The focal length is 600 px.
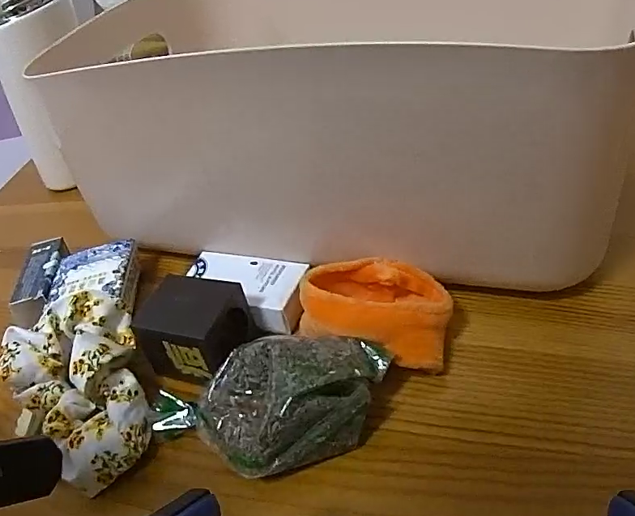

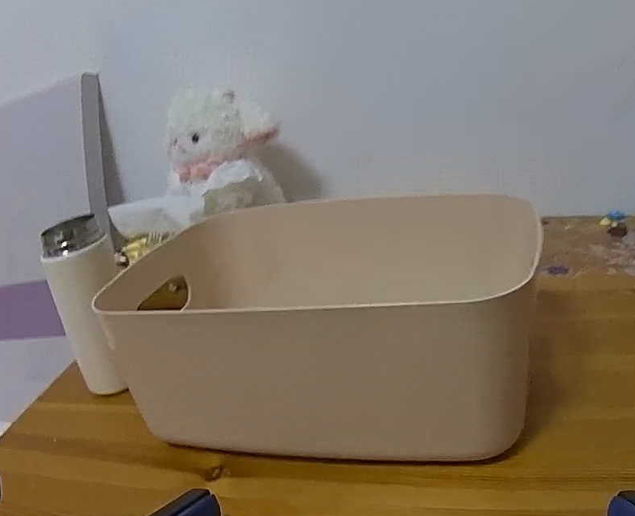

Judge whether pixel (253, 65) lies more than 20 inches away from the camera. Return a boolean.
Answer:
True
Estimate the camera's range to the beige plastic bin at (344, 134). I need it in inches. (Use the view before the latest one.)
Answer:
8.5
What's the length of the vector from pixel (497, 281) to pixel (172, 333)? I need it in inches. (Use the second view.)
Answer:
10.3
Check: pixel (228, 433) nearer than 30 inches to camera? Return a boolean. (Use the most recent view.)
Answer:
True
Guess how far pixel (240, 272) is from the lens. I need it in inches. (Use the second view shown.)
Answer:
21.8
